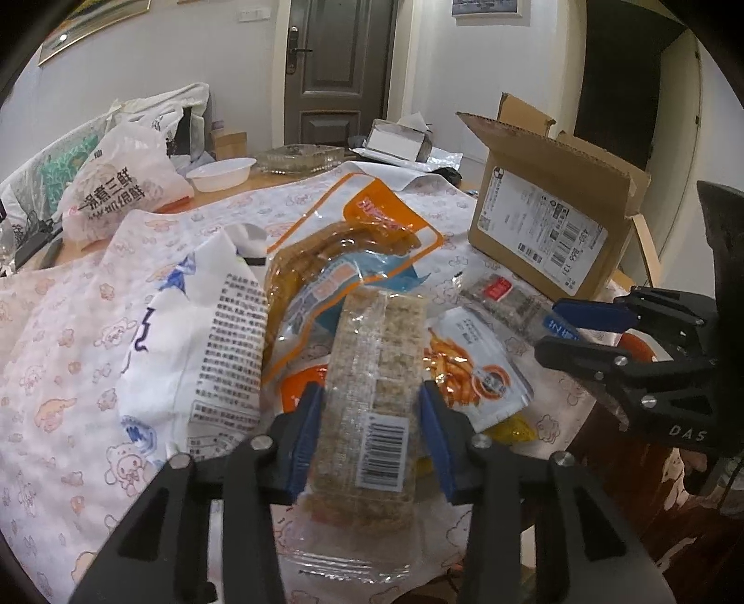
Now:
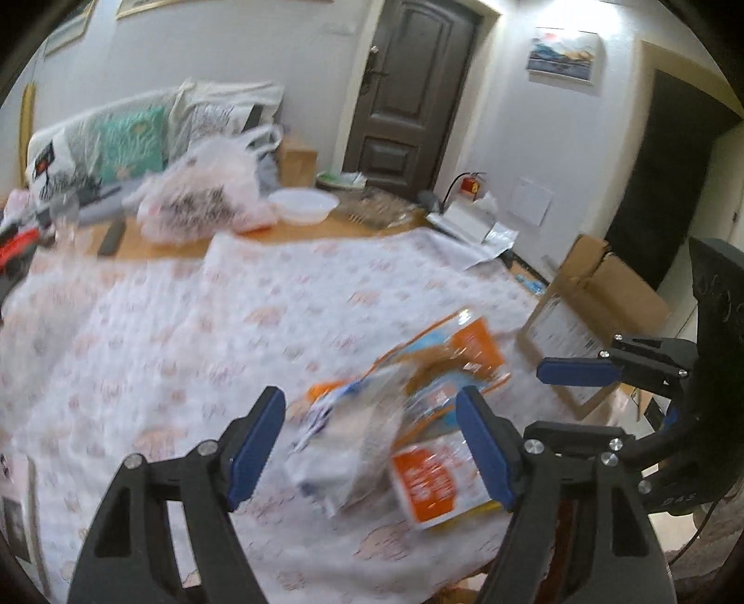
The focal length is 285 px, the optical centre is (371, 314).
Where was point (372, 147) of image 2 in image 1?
[311, 122]
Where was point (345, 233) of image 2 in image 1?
[265, 185]
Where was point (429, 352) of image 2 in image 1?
[317, 235]
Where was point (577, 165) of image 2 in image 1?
[521, 94]
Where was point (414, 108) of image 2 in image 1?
[346, 77]
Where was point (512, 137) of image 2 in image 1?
[451, 83]
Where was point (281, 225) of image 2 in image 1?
[200, 195]
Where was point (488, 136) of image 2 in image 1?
[426, 88]
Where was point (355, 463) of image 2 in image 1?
[189, 387]
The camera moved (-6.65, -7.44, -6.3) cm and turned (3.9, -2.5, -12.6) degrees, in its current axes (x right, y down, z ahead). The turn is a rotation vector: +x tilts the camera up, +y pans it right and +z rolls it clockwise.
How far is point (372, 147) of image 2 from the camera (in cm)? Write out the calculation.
In image 1: (311, 122)
Lens distortion: too large to triangulate
Estimated depth: about 188.3 cm
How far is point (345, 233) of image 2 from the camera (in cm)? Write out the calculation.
In image 1: (265, 185)
Lens distortion: too large to triangulate
Estimated depth: about 52.2 cm
